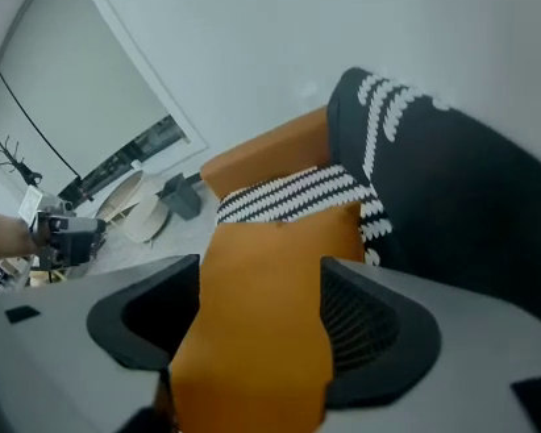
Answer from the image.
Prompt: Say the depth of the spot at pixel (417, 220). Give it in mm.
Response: The spot at pixel (417, 220) sits about 353 mm away.

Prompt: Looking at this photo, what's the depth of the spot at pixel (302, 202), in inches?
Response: 24.7 in from the camera.

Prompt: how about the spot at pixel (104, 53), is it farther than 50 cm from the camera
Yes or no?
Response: Yes

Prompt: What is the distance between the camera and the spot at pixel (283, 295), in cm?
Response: Roughly 36.6 cm.

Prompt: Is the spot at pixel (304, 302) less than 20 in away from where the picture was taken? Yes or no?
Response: Yes

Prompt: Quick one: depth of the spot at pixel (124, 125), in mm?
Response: Looks like 1313 mm.

